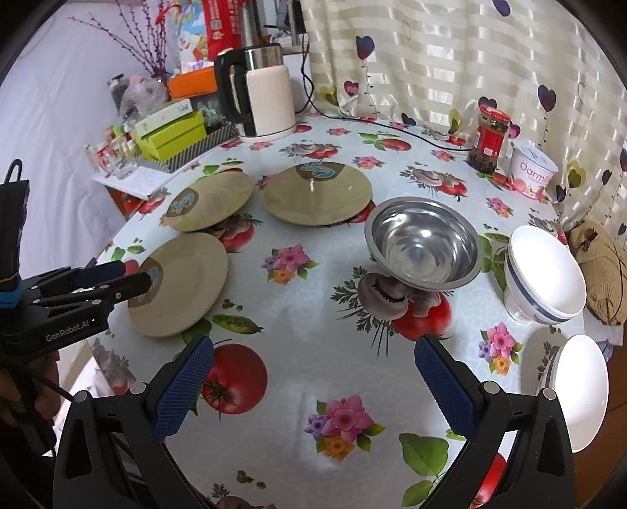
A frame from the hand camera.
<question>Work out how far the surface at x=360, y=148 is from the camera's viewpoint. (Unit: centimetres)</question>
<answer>42.8 cm</answer>
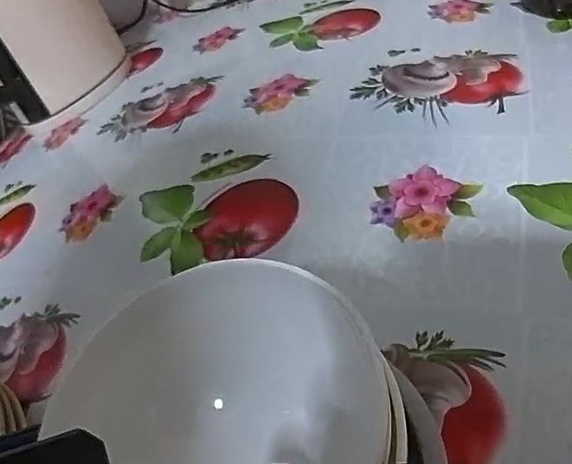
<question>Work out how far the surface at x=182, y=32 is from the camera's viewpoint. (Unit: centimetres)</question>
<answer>59.0 cm</answer>
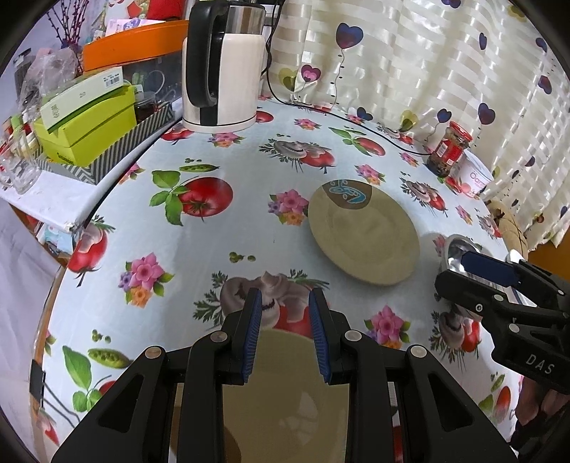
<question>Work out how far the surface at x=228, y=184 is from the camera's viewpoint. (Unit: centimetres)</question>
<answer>26.1 cm</answer>
